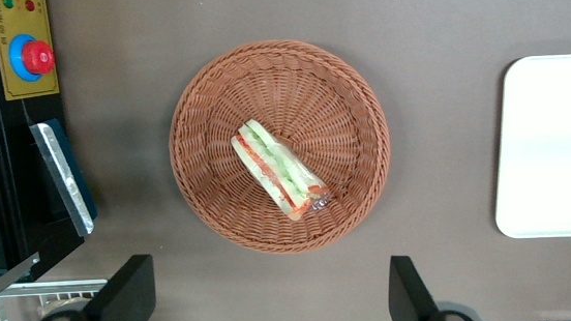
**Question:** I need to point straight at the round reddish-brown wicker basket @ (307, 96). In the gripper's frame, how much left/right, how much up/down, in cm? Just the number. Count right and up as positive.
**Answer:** 1.8, 3.6

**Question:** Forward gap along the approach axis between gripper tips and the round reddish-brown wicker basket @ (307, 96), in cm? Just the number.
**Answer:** 39.9

